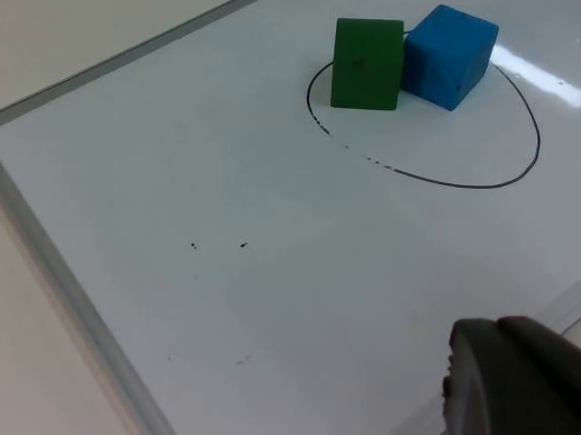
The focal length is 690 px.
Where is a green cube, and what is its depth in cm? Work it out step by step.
Location: (370, 44)
Edges: (365, 107), (370, 20)
Apparent span = √((370 − 365)² + (107 − 20)²) = 87 px
Real span ≈ 6.5 cm
Depth = focal length × real span / apparent span = 690 × 6.5 / 87 = 51.6 cm
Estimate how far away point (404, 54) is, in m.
0.499
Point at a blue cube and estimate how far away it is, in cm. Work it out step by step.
Location: (447, 50)
Edges: (428, 99), (463, 12)
Apparent span = √((463 − 428)² + (99 − 12)²) = 94 px
Real span ≈ 6.8 cm
Depth = focal length × real span / apparent span = 690 × 6.8 / 94 = 49.9 cm
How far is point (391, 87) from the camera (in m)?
0.514
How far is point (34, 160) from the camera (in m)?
0.526
